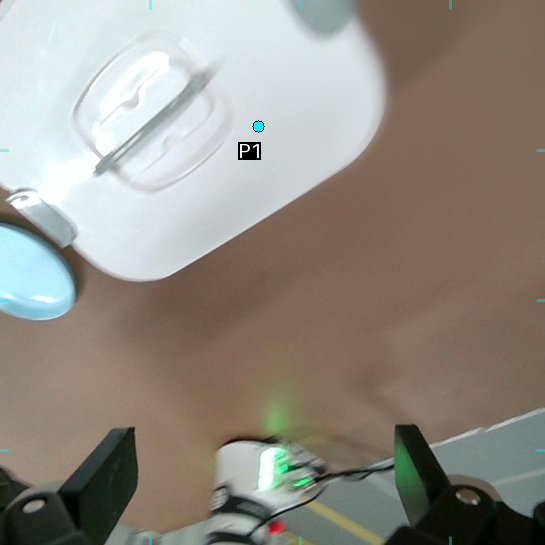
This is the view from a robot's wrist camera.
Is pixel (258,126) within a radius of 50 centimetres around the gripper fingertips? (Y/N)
Y
